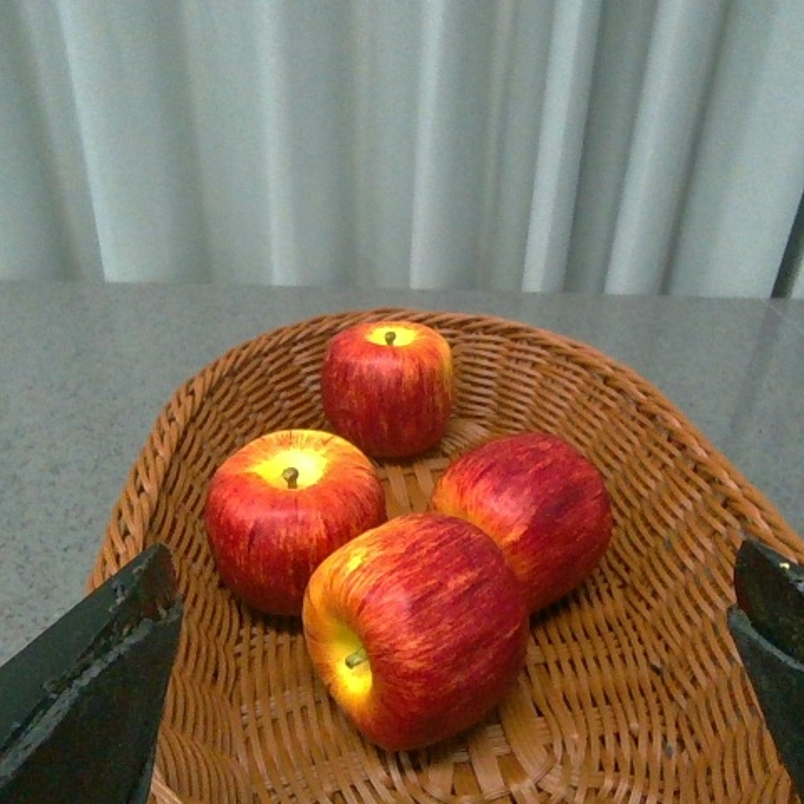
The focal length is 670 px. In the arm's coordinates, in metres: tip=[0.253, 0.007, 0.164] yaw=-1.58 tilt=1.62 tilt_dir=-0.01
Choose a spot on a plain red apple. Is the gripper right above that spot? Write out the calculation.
Plain red apple: pixel (528, 513)
Spot straight below the gripper: below the picture
Gap right in the picture ≈ 0.045 m
Gap up in the picture ≈ 0.116 m
Picture right, in the arm's axes = (cos(yaw), sin(yaw)) = (cos(-1.58), sin(-1.58)) = (-0.009, -1.000)
Picture up, in the arm's axes = (-sin(yaw), cos(yaw)) = (1.000, -0.009)
Move = gap right · picture right + gap up · picture up = 0.045 · (-0.009, -1.000) + 0.116 · (1.000, -0.009) = (0.116, -0.046) m
Goal = tip + move = (0.253, 0.007) + (0.116, -0.046) = (0.369, -0.039) m
Distance to move = √(0.116² + (-0.046)²) = 0.125 m
Lined up (within 0.02 m)? 0.125 ≥ 0.02, so no
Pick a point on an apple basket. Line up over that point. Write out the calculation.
Apple basket: pixel (635, 670)
Spot straight below the gripper: below the picture
Gap right in the picture ≈ 0.089 m
Gap up in the picture ≈ 0.097 m
Picture right, in the arm's axes = (cos(yaw), sin(yaw)) = (cos(-1.58), sin(-1.58)) = (-0.009, -1.000)
Picture up, in the arm's axes = (-sin(yaw), cos(yaw)) = (1.000, -0.009)
Move = gap right · picture right + gap up · picture up = 0.089 · (-0.009, -1.000) + 0.097 · (1.000, -0.009) = (0.096, -0.090) m
Goal = tip + move = (0.253, 0.007) + (0.096, -0.090) = (0.349, -0.083) m
Distance to move = √(0.096² + (-0.090)²) = 0.132 m
Lined up before moving (within 0.02 m)? 0.132 ≥ 0.02, so no
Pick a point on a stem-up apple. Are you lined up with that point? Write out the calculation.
Stem-up apple: pixel (292, 516)
Spot straight below the gripper: below the picture
Gap right in the picture ≈ -0.039 m
Gap up in the picture ≈ 0.112 m
Picture right, in the arm's axes = (cos(yaw), sin(yaw)) = (cos(-1.58), sin(-1.58)) = (-0.009, -1.000)
Picture up, in the arm's axes = (-sin(yaw), cos(yaw)) = (1.000, -0.009)
Move = gap right · picture right + gap up · picture up = -0.039 · (-0.009, -1.000) + 0.112 · (1.000, -0.009) = (0.112, 0.038) m
Goal = tip + move = (0.253, 0.007) + (0.112, 0.038) = (0.365, 0.045) m
Distance to move = √(0.112² + 0.038²) = 0.118 m
Lined up (within 0.02 m)? 0.118 ≥ 0.02, so no
